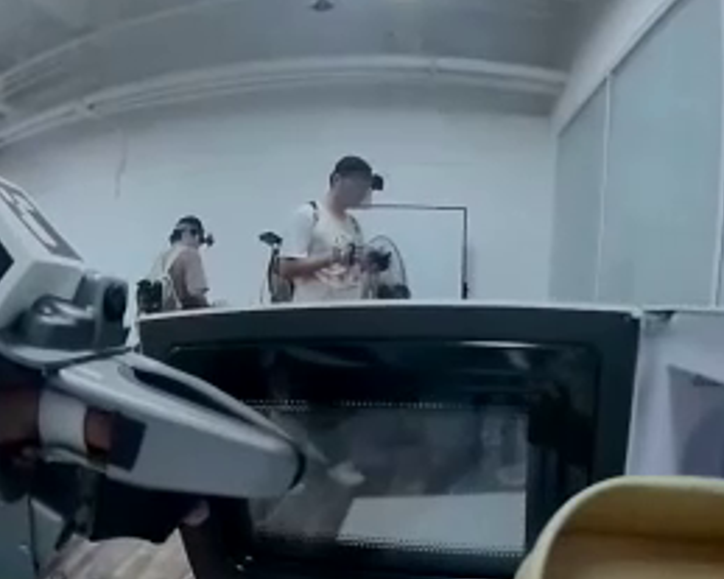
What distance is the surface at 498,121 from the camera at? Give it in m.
3.289 meters.

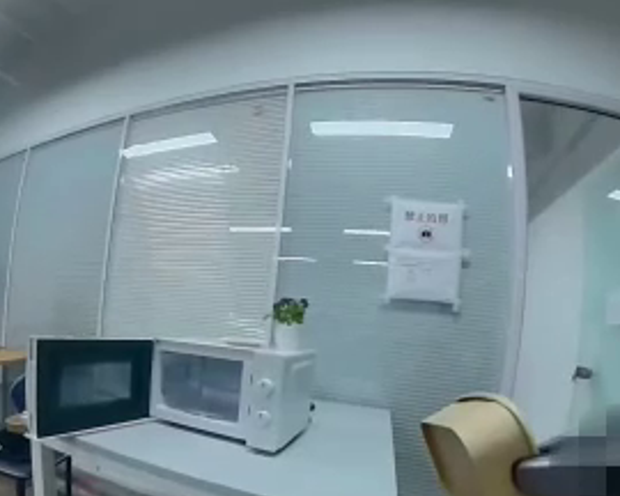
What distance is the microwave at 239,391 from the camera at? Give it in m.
0.828 meters.

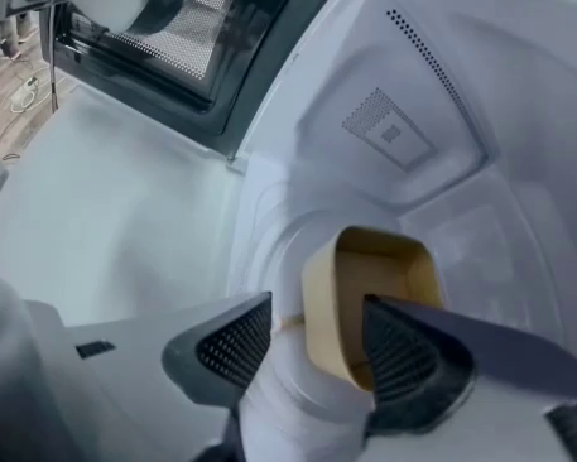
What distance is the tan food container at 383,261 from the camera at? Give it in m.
0.164 meters.

